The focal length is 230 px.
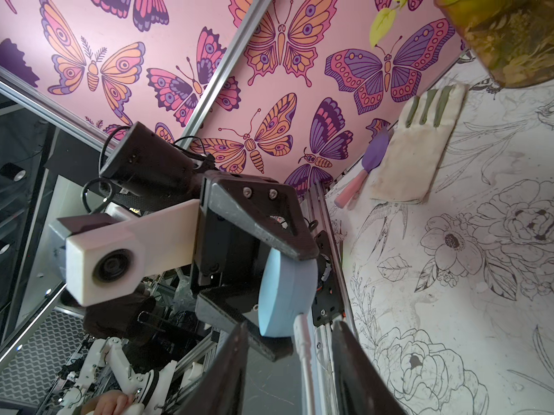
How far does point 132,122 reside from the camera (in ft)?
2.167

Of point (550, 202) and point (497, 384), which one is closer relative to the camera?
point (497, 384)

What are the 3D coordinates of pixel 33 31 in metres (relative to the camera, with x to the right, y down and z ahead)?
(-0.557, -0.377, 0.558)

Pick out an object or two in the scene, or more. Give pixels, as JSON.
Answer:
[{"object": "white cable plug", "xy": [302, 334]}]

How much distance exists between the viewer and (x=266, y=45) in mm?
543

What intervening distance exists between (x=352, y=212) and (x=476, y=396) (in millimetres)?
338

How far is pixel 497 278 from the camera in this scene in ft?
0.816

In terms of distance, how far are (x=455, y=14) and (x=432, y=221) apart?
27.0 centimetres

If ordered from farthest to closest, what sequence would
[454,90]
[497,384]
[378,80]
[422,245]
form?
[378,80]
[454,90]
[422,245]
[497,384]

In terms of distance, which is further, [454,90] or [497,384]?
[454,90]

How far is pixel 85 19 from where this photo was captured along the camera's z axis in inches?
21.25

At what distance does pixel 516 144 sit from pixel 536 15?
14.3 centimetres

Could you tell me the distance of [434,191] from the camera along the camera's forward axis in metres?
0.368

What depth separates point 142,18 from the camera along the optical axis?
1.741 ft

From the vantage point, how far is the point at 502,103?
340 millimetres

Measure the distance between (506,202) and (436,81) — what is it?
375 mm

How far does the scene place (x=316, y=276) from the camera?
0.419ft

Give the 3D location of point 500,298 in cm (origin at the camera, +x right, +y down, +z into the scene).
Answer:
(24.0, 9.2, 23.9)
